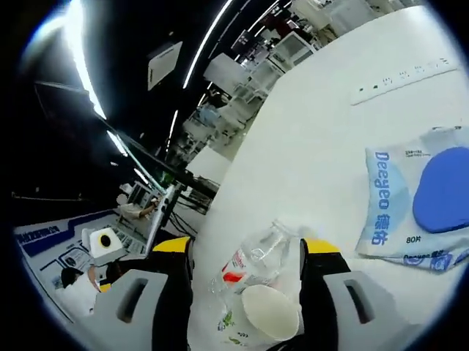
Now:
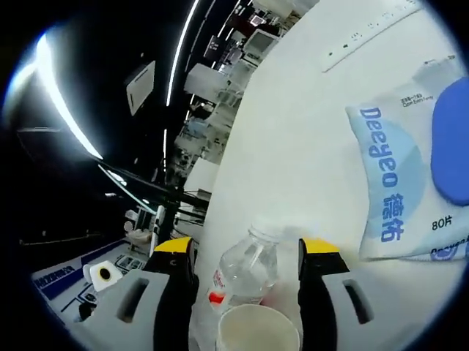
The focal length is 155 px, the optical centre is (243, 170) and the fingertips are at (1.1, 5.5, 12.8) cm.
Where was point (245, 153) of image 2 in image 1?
[261, 155]
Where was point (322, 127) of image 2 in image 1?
[340, 153]
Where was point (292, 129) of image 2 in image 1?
[313, 147]
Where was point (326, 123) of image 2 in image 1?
[345, 151]
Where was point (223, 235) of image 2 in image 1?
[230, 226]
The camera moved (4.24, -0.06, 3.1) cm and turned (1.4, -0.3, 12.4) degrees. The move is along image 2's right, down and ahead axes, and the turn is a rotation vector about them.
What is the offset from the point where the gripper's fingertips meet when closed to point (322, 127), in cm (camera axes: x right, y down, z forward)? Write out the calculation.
Match in image 1: (340, 153)
Lens distortion: too large to triangulate
Depth by eye ≈ 15.9 cm
Right of the camera ≈ 9.2 cm
Down from the camera ≈ -5.0 cm
From the fingertips = (right, down, depth) - fingertips = (9.2, -5.0, 15.9) - (1.1, 5.5, 12.8) = (8.1, -10.5, 3.1) cm
Between the fingers? no
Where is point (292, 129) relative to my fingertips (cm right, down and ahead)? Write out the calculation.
Match in image 1: (313, 147)
Lens distortion: too large to triangulate
Depth by eye ≈ 21.8 cm
Right of the camera ≈ 7.3 cm
Down from the camera ≈ -6.1 cm
From the fingertips = (right, down, depth) - fingertips = (7.3, -6.1, 21.8) - (1.1, 5.5, 12.8) = (6.2, -11.6, 9.0) cm
Between the fingers? no
